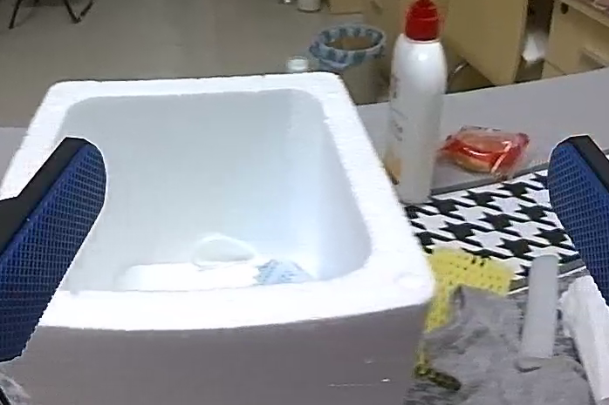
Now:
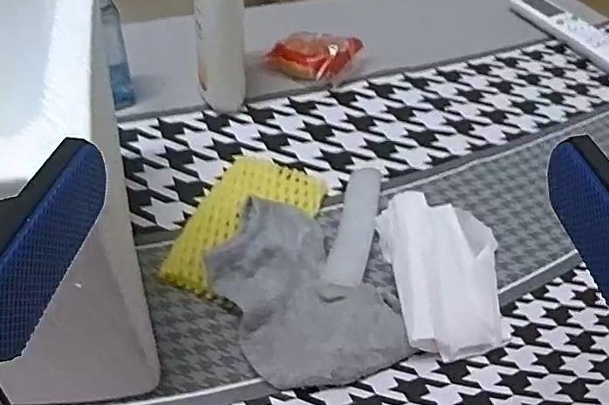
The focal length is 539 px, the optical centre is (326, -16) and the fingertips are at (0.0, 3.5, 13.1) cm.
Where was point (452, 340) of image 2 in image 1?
out of view
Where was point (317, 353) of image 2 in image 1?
out of view
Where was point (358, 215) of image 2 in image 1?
[542, 297]
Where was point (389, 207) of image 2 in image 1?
[569, 289]
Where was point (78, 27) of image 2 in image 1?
[367, 159]
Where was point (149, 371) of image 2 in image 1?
out of view
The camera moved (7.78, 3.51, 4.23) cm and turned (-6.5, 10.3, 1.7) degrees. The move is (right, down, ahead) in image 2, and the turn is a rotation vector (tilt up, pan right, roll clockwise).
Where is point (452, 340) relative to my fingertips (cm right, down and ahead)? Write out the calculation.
In image 1: out of view, so can't triangulate
Estimated depth ≈ 21.8 cm
Right of the camera ≈ 6.2 cm
Down from the camera ≈ 17.5 cm
From the fingertips = (right, down, depth) - fingertips = (6.2, 17.5, 21.8) - (0.0, 3.5, 13.1) = (6.2, 14.0, 8.7) cm
Is that point where the fingertips would close? no
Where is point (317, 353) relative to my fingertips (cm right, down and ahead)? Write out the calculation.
In image 1: out of view, so can't triangulate
Estimated depth ≈ 21.5 cm
Right of the camera ≈ -0.5 cm
Down from the camera ≈ 17.8 cm
From the fingertips = (right, down, depth) - fingertips = (-0.5, 17.8, 21.5) - (0.0, 3.5, 13.1) = (-0.5, 14.3, 8.4) cm
Is that point where the fingertips would close? no
